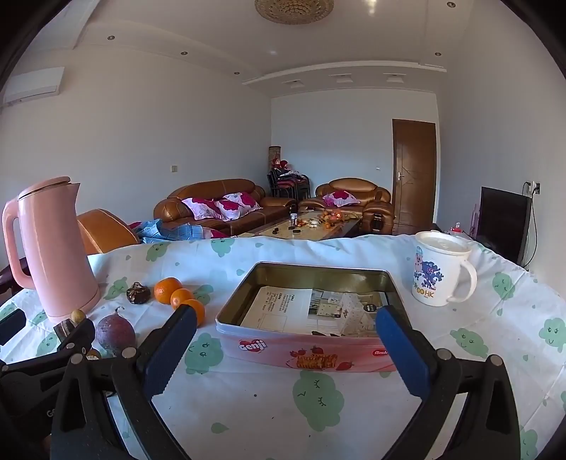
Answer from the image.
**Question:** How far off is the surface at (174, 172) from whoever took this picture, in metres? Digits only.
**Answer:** 2.56

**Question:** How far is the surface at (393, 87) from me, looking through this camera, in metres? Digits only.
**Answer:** 3.01

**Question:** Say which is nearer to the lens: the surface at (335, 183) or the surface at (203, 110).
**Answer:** surface at (203, 110)

